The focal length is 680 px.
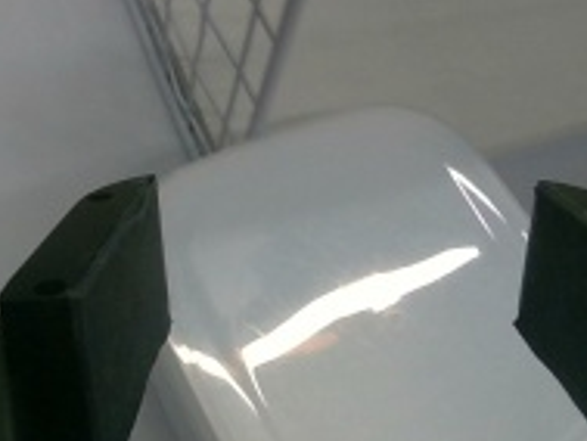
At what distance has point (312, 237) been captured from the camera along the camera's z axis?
0.182m

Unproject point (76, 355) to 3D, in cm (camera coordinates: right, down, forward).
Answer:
(-2.5, 1.6, 7.7)

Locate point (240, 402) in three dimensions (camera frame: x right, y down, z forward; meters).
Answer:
(-0.012, 0.042, 0.156)

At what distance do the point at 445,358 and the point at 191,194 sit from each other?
0.079 metres

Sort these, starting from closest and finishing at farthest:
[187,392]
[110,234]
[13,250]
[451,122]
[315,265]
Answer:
[110,234], [187,392], [315,265], [13,250], [451,122]

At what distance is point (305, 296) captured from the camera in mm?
172

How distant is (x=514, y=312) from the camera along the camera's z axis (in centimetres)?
18.4

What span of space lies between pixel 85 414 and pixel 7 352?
1.1cm

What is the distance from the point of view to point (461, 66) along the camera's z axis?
0.977 ft

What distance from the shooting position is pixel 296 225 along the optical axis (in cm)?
18.2

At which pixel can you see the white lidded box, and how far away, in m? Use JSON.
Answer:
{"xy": [374, 371], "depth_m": 0.166}

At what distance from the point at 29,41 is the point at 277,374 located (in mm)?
175

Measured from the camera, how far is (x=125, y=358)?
3.56 inches

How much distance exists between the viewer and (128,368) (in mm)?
91

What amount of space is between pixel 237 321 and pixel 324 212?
4.1 centimetres

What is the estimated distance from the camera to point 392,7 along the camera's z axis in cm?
30.6

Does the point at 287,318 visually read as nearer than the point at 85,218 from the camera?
No

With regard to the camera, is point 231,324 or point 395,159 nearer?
point 231,324
